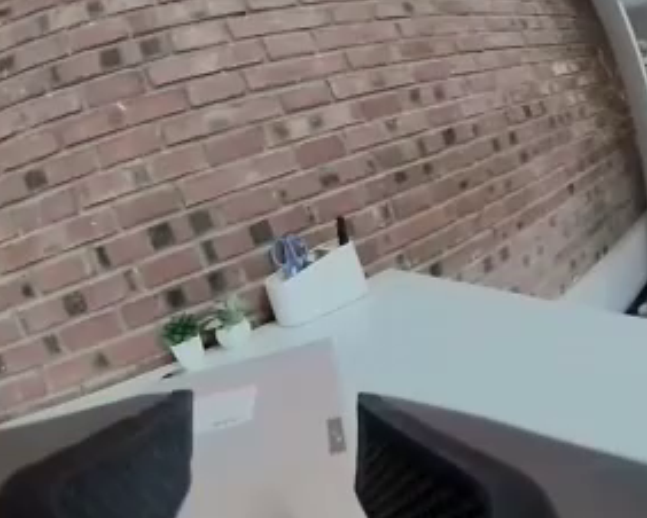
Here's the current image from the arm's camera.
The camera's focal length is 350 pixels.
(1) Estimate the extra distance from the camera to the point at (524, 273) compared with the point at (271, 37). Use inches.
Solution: 14.8 inches
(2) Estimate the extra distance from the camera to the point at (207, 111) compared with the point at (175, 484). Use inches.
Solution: 20.2 inches
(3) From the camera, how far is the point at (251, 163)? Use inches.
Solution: 25.4 inches
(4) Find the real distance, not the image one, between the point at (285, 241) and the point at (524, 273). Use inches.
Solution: 30.4 inches
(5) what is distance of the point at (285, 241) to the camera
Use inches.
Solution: 26.4 inches
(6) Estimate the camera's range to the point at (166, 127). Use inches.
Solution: 22.5 inches
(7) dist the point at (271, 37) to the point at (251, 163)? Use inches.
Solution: 11.1 inches
